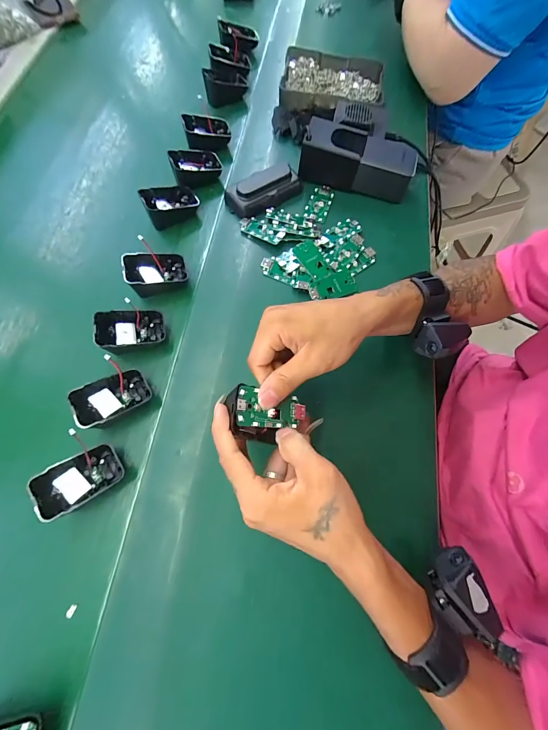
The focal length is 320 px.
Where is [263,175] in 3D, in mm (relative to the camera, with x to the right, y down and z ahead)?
(-12, -262, 432)

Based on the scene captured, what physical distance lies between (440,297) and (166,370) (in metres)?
0.310

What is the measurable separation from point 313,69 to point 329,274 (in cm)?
39.0

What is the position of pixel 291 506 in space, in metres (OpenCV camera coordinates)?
(0.014, 0.098, 0.223)

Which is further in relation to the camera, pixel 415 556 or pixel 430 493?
pixel 430 493

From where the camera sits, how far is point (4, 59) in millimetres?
584

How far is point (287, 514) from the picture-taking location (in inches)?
8.72

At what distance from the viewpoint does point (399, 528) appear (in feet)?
1.012

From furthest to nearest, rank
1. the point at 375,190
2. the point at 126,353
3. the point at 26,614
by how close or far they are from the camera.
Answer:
the point at 26,614, the point at 375,190, the point at 126,353

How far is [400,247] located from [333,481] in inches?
13.58

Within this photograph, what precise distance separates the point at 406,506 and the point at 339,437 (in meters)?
0.096

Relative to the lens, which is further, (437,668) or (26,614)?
(26,614)

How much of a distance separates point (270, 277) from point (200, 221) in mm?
144

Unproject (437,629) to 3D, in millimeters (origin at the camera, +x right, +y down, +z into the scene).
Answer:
(117, 187, 223)

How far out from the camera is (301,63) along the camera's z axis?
1.653ft

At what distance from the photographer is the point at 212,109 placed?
0.540 meters

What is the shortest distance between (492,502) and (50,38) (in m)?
1.071

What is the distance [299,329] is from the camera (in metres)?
0.252

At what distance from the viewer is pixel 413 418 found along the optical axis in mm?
350

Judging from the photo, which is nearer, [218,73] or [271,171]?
[271,171]

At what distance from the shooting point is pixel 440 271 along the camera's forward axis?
32.7 cm

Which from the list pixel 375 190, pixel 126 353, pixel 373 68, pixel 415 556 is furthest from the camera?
pixel 373 68

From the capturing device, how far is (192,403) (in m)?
0.347
